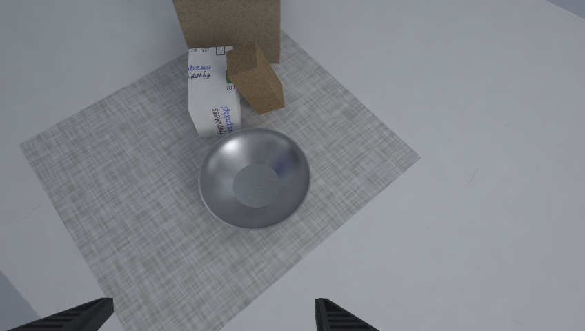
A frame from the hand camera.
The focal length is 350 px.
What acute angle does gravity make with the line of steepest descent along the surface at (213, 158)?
Approximately 42°
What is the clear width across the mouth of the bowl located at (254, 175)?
Approximately 0.129 m
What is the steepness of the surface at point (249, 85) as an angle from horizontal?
Approximately 90°
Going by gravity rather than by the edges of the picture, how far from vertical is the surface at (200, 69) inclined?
Approximately 90°
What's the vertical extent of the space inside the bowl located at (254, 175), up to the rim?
Approximately 0.030 m
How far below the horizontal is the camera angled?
Approximately 65°
